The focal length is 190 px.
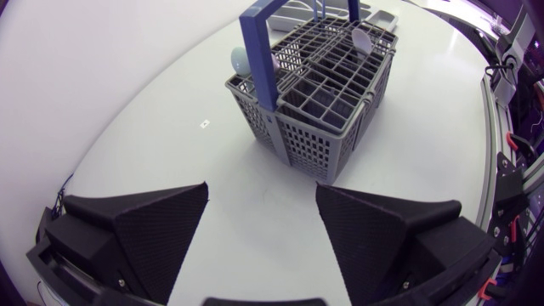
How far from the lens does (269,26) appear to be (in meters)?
0.55

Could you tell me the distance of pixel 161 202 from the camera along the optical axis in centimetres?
6.0

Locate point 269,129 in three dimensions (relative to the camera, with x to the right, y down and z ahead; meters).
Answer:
(0.006, -0.010, 0.207)

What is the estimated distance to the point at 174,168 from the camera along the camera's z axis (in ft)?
1.05

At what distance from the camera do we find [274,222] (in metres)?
0.23

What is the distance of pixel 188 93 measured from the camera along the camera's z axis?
44.0 centimetres

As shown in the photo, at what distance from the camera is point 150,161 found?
13.63 inches

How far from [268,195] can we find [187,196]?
185 millimetres

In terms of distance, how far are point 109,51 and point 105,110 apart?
0.19 metres

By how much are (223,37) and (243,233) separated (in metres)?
0.60

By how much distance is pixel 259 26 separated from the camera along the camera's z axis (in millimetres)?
115

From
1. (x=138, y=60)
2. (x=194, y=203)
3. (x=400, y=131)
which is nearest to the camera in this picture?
(x=194, y=203)

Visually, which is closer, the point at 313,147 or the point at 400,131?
the point at 313,147

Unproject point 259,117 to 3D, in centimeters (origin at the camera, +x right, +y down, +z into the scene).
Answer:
(-0.5, -2.4, 22.1)

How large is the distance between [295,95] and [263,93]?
0.04 meters

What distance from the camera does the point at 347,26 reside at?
23.6cm

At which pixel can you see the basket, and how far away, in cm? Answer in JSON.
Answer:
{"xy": [319, 94], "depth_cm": 17.3}

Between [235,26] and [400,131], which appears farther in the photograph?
[235,26]
